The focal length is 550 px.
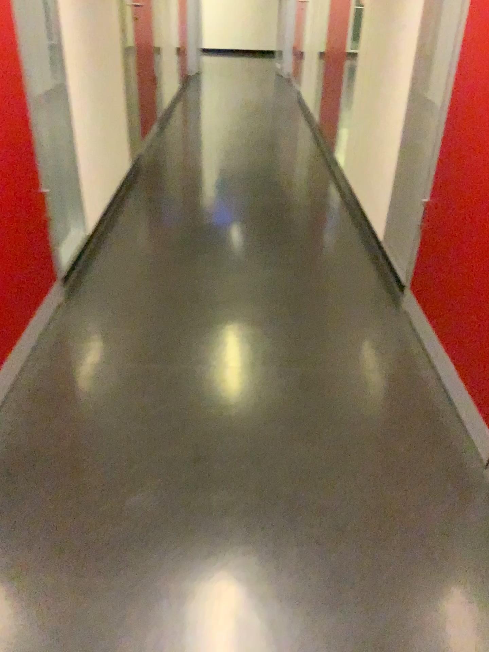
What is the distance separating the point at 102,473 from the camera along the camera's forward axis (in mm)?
1543

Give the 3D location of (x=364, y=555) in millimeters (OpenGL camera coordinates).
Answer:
(298, -584, -1347)

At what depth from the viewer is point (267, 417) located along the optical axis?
177 centimetres

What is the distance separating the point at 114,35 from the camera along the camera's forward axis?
3.21m

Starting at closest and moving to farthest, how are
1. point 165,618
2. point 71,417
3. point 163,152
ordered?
point 165,618 → point 71,417 → point 163,152

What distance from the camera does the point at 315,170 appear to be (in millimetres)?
4113

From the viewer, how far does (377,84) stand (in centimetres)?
292

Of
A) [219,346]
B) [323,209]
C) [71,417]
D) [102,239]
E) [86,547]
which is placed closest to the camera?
[86,547]

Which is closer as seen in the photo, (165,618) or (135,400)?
(165,618)

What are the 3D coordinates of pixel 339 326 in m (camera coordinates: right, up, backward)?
(0.40, -0.03, -2.27)

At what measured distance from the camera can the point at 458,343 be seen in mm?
1820

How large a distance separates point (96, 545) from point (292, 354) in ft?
3.33

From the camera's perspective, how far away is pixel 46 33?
2312 mm

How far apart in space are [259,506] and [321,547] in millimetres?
192

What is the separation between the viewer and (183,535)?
1.38 meters

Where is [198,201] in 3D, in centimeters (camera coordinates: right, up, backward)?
(-29, 77, -355)

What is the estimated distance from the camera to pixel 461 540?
1.39m

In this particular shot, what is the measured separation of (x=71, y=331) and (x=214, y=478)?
3.13 feet

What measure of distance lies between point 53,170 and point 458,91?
1772 millimetres

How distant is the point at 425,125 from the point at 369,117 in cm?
96

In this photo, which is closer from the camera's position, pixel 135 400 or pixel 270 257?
pixel 135 400

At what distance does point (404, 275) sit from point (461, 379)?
2.28 ft

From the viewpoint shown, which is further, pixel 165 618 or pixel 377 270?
pixel 377 270
